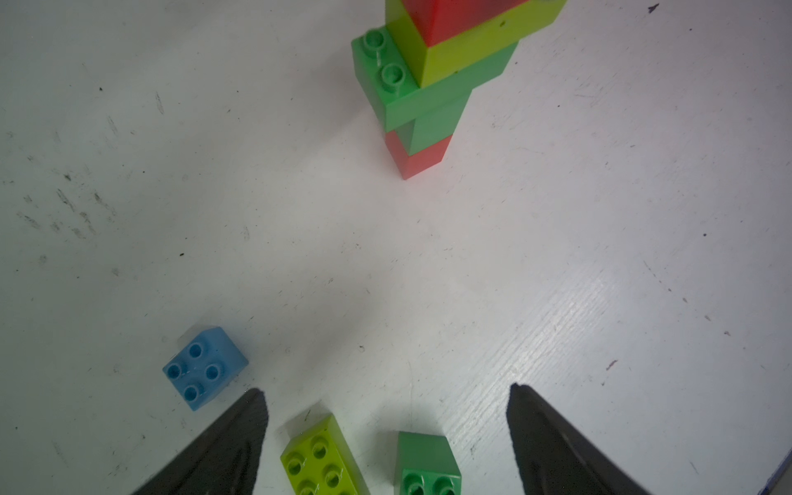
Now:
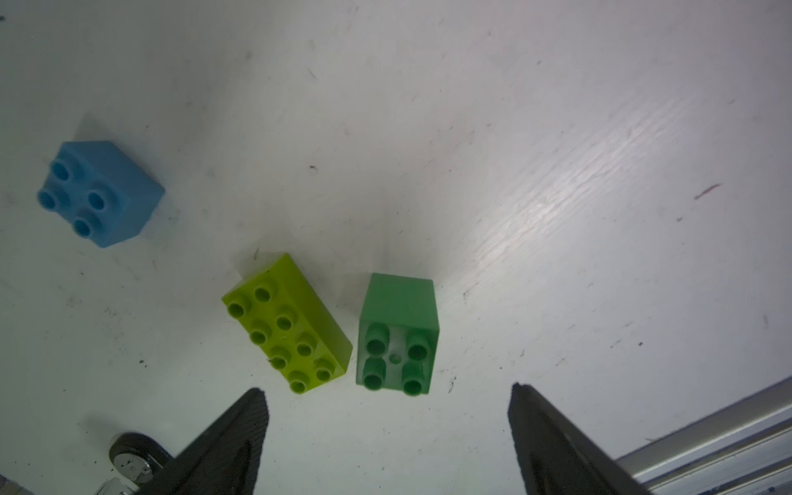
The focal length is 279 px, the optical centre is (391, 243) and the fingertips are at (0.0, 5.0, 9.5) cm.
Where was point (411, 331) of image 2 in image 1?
[440, 480]
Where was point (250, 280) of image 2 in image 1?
[309, 438]
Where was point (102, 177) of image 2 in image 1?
[220, 354]
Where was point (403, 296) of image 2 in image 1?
[427, 450]
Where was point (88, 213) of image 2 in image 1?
[196, 381]
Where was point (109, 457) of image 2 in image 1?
out of view
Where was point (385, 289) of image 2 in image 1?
[412, 445]
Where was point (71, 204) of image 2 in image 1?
[188, 374]
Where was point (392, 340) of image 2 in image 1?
[426, 488]
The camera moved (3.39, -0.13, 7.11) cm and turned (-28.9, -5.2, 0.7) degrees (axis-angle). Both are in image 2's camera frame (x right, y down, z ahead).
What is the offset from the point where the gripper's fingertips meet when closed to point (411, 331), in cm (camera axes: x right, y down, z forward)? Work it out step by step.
In image 1: (440, 480)
Lens distortion: small
Without the rotation = (440, 480) rotated by (28.9, 5.2, -0.7) degrees = (454, 301)
Parallax in x = 454 − 411 = 43 px
Pixels from centre = 454 − 391 = 63 px
Depth = (focal length × move right − pixels from centre × move ahead) / parallax = (279 × 3.39 − 63 × 7.11) / 43 = (945.81 − 447.93) / 43 = 497.88 / 43 = 11.6 cm
Right of the camera ≈ 0.8 cm
Down from the camera ≈ 3.4 cm
Offset = (right, down, depth) − fingertips = (0.8, 3.4, 11.6) − (0.0, 5.0, 9.5) = (0.8, -1.6, 2.1) cm
Between the fingers? no
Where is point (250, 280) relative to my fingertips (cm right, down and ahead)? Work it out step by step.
In image 1: (309, 438)
Lens distortion: small
Without the rotation = (309, 438) rotated by (28.9, 5.2, -0.7) degrees = (349, 271)
Parallax in x = 349 − 250 = 99 px
Pixels from centre = 349 − 391 = -42 px
Depth = (focal length × move right − pixels from centre × move ahead) / parallax = (279 × 3.39 − (-42) × 7.11) / 99 = (945.81 − (-298.62)) / 99 = 1244.43 / 99 = 12.6 cm
Right of the camera = (x − centre x) × depth / focal length = (250 − 391) × 12.6 / 279 = -6.4 cm
Down from the camera = (y − centre y) × depth / focal length = (280 − 243) × 12.6 / 279 = 1.7 cm
Offset = (right, down, depth) − fingertips = (-6.4, 1.7, 12.6) − (0.0, 5.0, 9.5) = (-6.4, -3.3, 3.1) cm
Between the fingers? no
